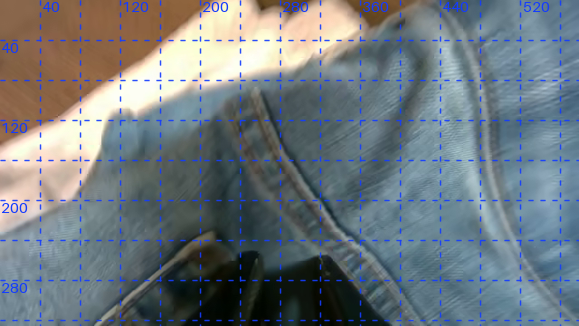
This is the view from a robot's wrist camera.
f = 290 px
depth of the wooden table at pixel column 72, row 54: 22.2 centimeters
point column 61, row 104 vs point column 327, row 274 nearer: point column 327, row 274
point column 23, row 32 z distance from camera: 22.6 centimeters
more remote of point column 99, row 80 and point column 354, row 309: point column 99, row 80
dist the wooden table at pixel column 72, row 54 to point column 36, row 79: 3.0 centimeters
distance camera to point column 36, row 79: 21.2 centimeters
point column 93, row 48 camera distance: 22.5 centimeters
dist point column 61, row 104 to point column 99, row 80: 3.0 centimeters
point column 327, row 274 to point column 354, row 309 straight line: 1.8 centimeters
